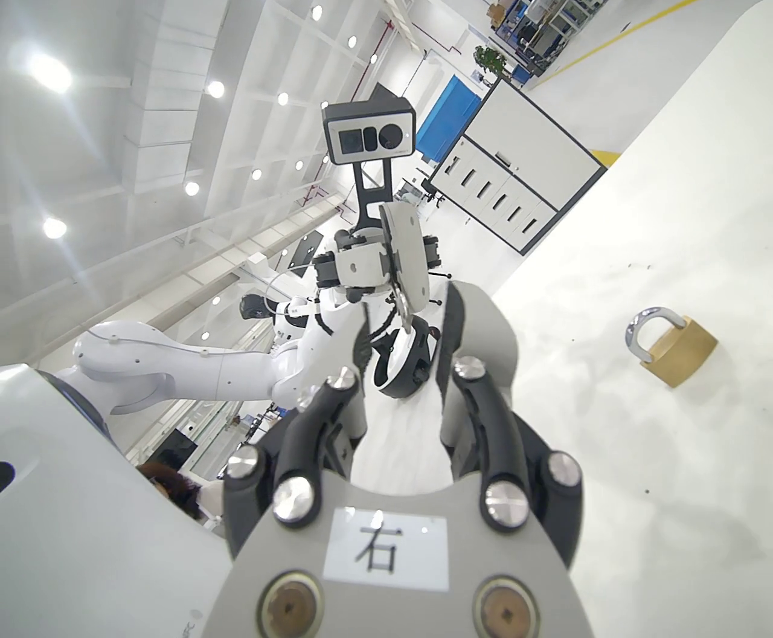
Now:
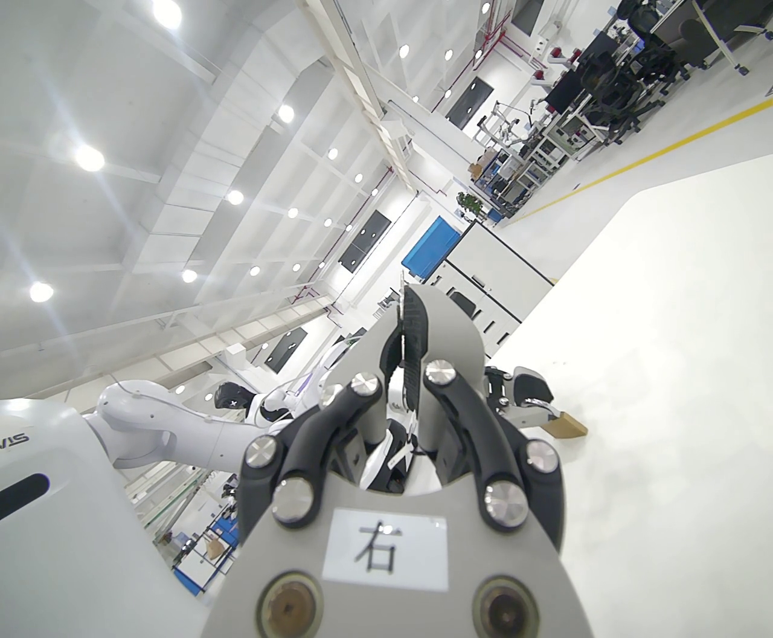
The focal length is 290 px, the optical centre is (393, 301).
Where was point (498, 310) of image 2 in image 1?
[526, 194]
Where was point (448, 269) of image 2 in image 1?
[467, 147]
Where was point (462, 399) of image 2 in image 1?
on the gripper
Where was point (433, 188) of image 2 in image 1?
[445, 44]
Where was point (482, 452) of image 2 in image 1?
on the gripper
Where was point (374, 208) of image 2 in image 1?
[375, 80]
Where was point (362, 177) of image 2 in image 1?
[356, 41]
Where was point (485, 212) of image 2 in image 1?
[509, 72]
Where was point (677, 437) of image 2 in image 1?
out of view
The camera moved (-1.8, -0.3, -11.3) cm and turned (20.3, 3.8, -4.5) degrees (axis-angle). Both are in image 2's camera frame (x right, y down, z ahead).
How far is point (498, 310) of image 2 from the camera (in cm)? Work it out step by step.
Match in image 1: (526, 194)
Lens distortion: small
Corrected for the turn = (526, 194) rotated by (-20.3, -3.8, 4.5) degrees = (500, 311)
Parallax in x = 500 - 498 = 2 px, too small to triangulate
Estimated depth ≈ 226.1 cm
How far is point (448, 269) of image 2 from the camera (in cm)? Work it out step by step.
Match in image 1: (467, 147)
Lens distortion: small
Corrected for the turn = (467, 147) rotated by (-20.3, -3.8, 4.5) degrees = (447, 268)
Parallax in x = 447 - 448 = -1 px, too small to triangulate
Estimated depth ≈ 231.1 cm
